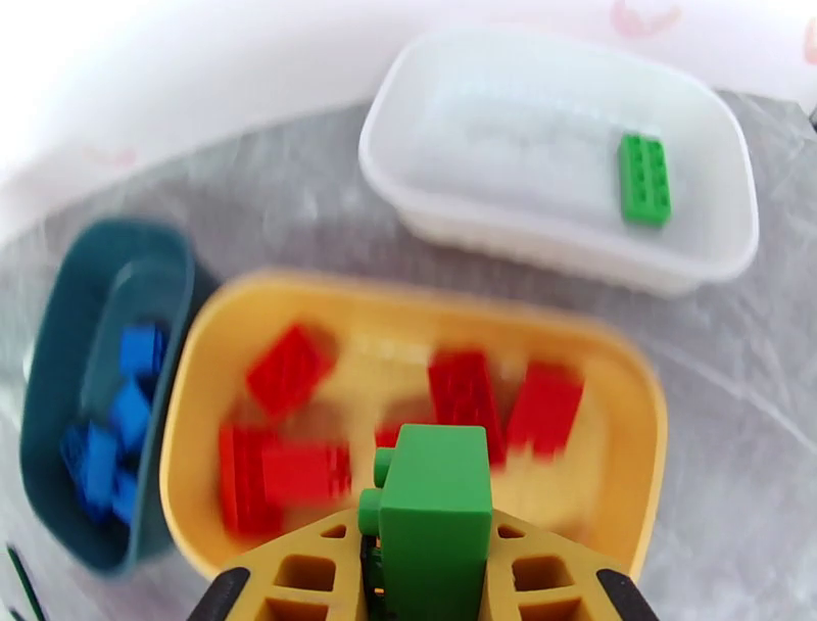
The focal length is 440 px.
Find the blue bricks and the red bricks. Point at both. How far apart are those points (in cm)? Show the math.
Blue bricks: pixel (129, 414), depth ≈ 23.0 cm
Red bricks: pixel (292, 369), depth ≈ 23.7 cm
Difference in the image plane ≈ 12.6 cm
Depth difference = 23.7 − 23.0 = 0.7 cm
Distance = √(difference in the image plane² + depth difference²) = √(12.6² + 0.7²) = 12.6 cm
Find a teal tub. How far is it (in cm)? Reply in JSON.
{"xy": [55, 326], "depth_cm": 24.2}
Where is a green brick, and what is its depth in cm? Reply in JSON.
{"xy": [441, 506], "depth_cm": 6.0}
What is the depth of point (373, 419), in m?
0.244
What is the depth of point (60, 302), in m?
0.245
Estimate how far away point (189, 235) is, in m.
0.306
